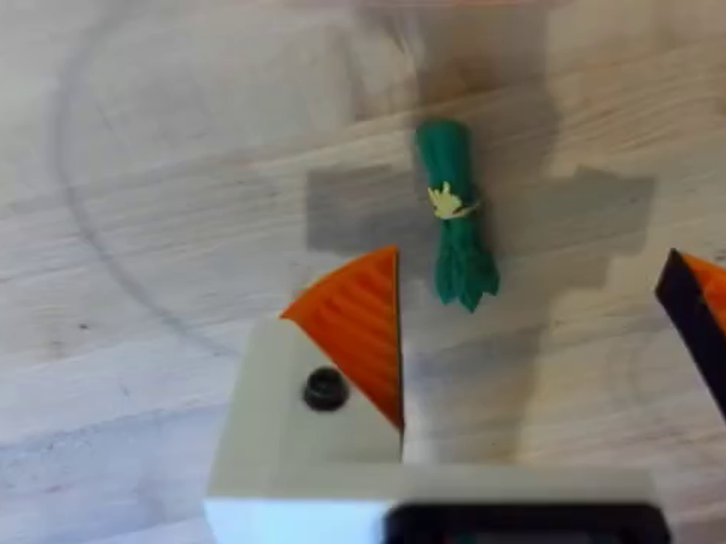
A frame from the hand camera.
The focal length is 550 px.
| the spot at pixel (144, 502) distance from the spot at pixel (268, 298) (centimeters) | 15.5 |
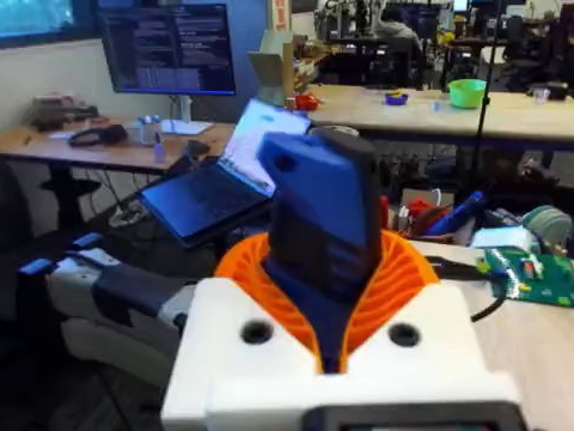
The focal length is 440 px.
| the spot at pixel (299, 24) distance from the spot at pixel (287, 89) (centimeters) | 351.6 |
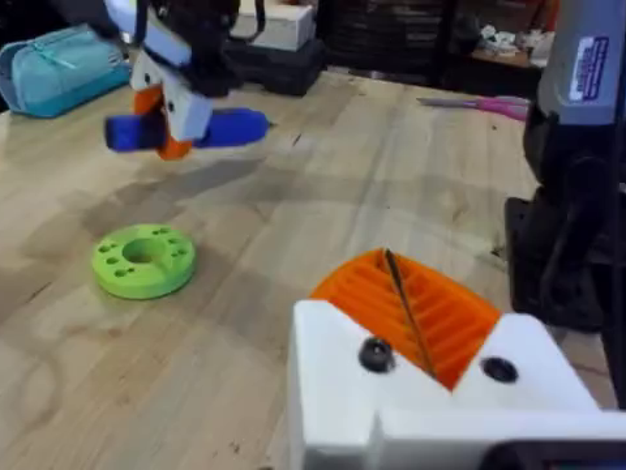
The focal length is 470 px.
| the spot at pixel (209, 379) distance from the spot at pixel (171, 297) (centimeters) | 9.4 |
